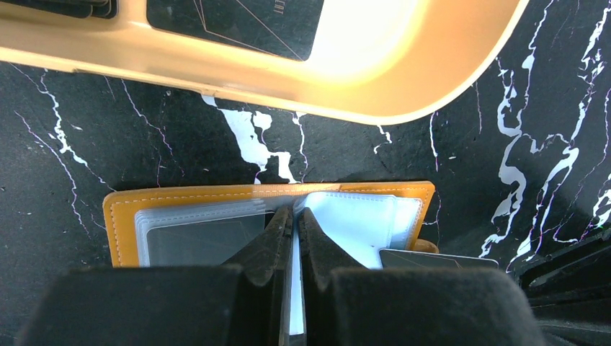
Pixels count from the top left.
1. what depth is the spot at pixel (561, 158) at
I'd estimate 19.9 centimeters.
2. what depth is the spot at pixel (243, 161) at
I'd estimate 13.2 centimeters.
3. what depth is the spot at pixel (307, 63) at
I'd estimate 11.4 centimeters.
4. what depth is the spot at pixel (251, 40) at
I'd estimate 10.5 centimeters.
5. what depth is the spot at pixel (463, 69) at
I'd estimate 9.3 centimeters.
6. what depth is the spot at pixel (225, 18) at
I'd estimate 10.0 centimeters.
